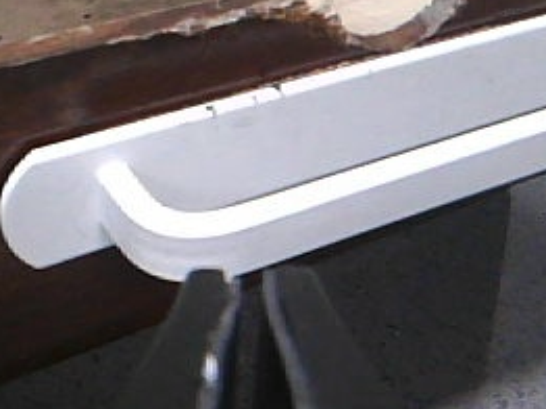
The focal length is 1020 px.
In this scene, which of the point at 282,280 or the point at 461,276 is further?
the point at 461,276

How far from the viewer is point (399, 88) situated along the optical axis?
25.2cm

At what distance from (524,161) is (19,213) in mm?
118

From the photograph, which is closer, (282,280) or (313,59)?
(282,280)

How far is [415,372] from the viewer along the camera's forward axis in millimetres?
410

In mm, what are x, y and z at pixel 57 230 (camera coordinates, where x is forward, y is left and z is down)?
(223, 46, 5)

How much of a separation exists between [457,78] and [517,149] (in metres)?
0.027

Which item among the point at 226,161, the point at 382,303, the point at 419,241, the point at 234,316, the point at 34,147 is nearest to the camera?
the point at 234,316

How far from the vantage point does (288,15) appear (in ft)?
0.758

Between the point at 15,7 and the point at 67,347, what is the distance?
166 millimetres

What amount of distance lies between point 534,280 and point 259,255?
0.267m

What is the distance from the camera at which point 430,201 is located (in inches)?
9.37

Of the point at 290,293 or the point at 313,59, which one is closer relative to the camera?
the point at 290,293

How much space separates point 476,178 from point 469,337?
0.196m

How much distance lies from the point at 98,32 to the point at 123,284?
0.210 feet

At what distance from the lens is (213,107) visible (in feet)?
0.752

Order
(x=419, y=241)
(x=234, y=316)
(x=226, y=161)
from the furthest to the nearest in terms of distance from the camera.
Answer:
(x=419, y=241) → (x=226, y=161) → (x=234, y=316)

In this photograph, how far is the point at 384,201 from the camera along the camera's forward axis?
0.229 m

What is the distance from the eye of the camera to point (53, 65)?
0.207 meters

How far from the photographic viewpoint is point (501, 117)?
10.90 inches

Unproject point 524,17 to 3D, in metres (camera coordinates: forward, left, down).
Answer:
(0.273, -0.067, -0.050)

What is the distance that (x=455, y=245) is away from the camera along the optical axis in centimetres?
47.4

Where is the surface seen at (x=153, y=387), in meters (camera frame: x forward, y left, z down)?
(0.088, 0.010, 0.015)
